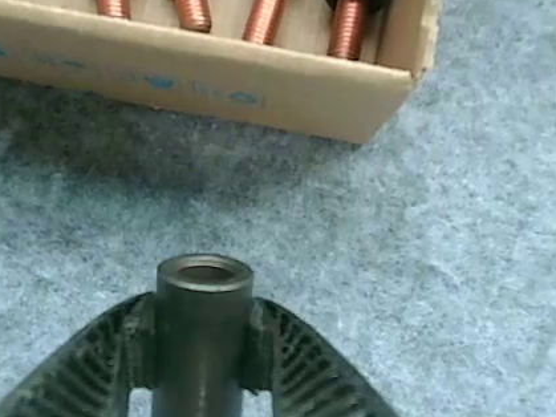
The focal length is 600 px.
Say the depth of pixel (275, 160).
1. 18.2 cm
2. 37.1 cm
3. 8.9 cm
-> 1. 18.2 cm
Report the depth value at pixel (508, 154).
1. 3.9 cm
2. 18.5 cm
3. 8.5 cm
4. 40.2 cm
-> 2. 18.5 cm
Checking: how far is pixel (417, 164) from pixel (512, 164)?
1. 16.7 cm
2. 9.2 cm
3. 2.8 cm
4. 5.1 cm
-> 3. 2.8 cm
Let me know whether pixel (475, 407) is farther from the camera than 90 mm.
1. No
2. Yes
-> 2. Yes
